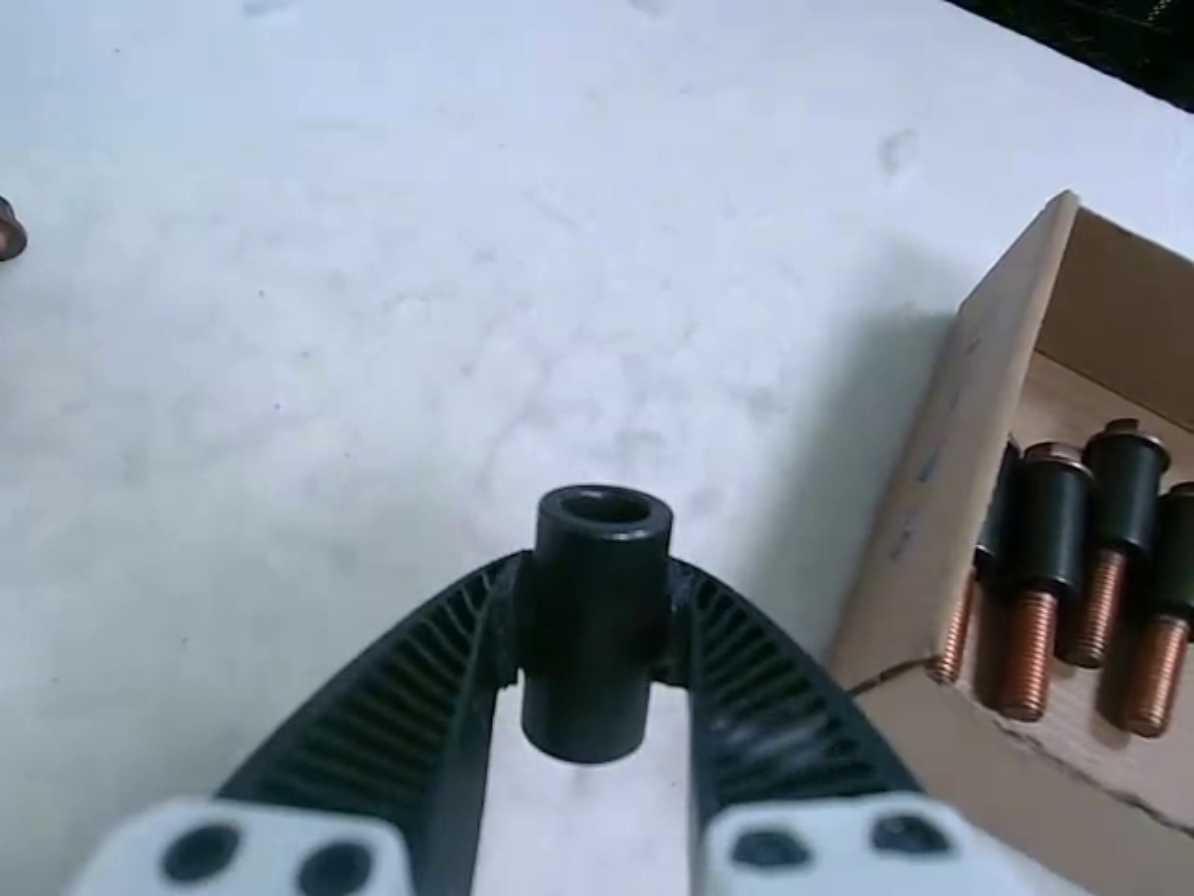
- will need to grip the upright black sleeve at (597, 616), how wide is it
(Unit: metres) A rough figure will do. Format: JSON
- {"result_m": 0.02}
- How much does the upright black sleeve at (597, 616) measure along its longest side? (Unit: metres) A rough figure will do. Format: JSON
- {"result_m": 0.04}
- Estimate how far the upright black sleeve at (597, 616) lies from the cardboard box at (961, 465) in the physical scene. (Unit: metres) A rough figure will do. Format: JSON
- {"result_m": 0.10}
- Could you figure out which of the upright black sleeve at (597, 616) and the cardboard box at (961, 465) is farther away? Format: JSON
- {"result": "cardboard box"}
